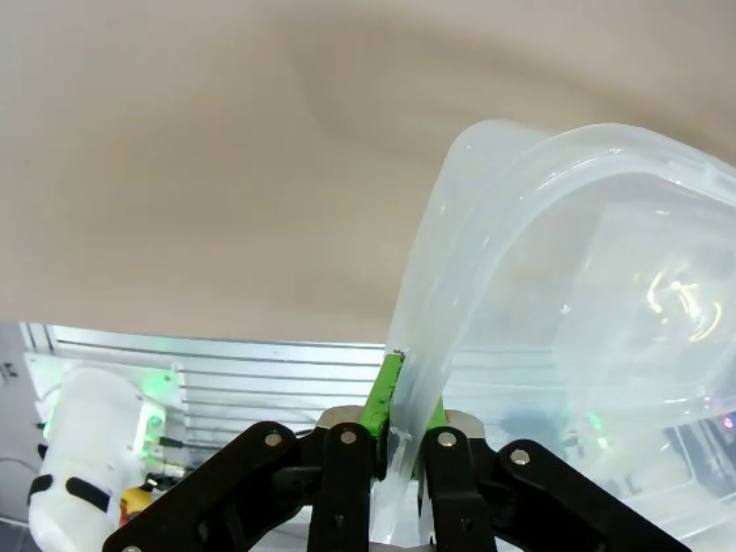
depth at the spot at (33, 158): 279mm.
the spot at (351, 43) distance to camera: 272mm.
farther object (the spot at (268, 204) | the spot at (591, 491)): The spot at (268, 204).
